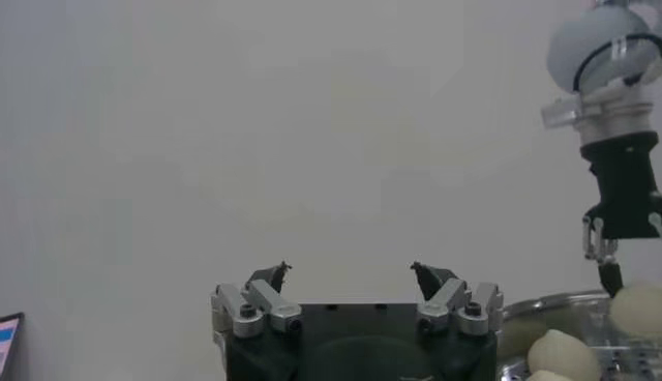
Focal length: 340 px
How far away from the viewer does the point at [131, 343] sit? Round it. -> roughly 69 centimeters
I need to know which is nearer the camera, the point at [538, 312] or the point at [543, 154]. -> the point at [538, 312]
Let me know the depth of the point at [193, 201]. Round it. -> roughly 68 centimeters
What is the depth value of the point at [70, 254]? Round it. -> roughly 69 centimeters
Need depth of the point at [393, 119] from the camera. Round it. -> roughly 65 centimeters
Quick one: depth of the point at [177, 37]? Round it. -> roughly 65 centimeters
